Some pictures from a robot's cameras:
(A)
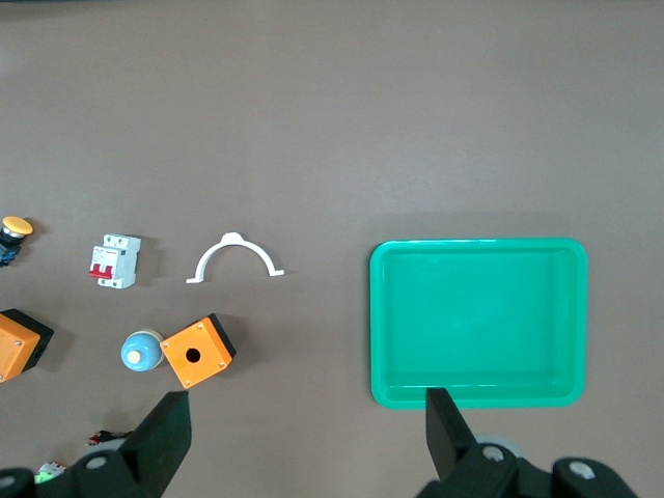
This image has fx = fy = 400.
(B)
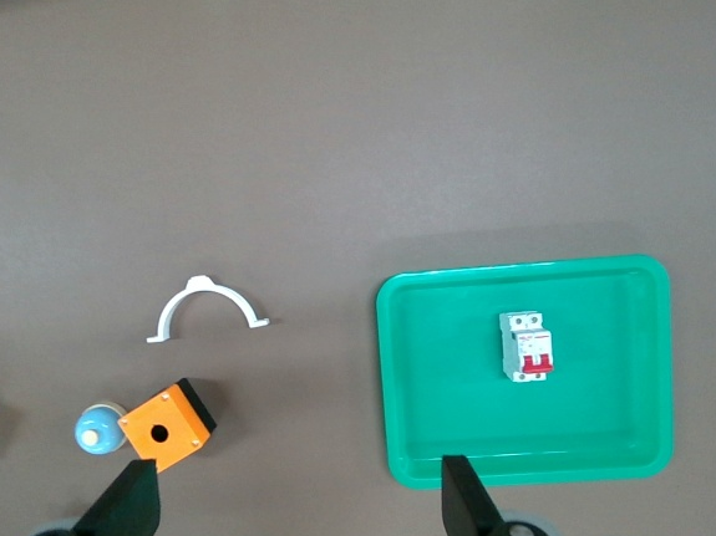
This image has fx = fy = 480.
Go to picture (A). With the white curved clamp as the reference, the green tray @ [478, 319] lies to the right in the picture.
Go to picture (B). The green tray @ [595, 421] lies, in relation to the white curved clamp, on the right side of it in the image.
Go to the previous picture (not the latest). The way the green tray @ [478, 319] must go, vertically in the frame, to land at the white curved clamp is up.
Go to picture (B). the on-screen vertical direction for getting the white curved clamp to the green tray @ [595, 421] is down
